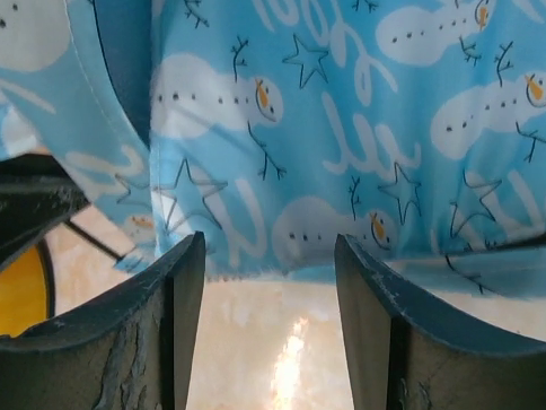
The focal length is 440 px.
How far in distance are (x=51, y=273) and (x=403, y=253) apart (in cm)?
35.7

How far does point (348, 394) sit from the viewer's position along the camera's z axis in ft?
0.802

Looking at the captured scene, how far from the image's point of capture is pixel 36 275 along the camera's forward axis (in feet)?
1.369

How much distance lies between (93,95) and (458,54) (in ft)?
0.473

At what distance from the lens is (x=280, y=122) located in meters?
0.170

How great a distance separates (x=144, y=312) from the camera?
0.086 m

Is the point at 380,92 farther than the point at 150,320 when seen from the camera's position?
Yes

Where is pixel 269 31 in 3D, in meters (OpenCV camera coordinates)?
(-0.002, -0.068, 0.170)

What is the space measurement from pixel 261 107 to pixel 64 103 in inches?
2.80

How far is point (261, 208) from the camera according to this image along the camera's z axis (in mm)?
170

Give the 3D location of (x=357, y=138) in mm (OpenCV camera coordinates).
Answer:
(35, -27, 180)

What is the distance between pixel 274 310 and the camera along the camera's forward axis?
0.278 m

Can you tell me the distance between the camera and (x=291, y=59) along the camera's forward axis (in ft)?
0.565

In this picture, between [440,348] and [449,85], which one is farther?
[449,85]

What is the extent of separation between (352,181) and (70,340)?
0.132m

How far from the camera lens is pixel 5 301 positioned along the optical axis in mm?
397

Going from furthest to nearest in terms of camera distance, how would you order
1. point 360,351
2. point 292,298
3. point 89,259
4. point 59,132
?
point 89,259 → point 292,298 → point 59,132 → point 360,351

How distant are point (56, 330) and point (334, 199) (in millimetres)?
122

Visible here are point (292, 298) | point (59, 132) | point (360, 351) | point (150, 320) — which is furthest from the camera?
point (292, 298)

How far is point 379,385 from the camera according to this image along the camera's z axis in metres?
0.089

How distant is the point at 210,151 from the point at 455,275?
111 mm

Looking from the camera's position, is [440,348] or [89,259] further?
[89,259]

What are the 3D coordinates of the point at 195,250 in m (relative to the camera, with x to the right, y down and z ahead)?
(-0.023, 0.013, 0.132)
